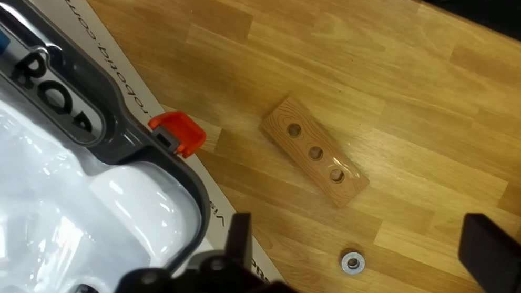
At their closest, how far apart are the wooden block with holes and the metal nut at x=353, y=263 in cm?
5.0
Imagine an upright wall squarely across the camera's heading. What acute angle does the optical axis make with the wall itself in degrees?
9
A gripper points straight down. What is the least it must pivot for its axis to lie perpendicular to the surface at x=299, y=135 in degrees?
7
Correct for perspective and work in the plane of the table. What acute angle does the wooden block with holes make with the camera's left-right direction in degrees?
46
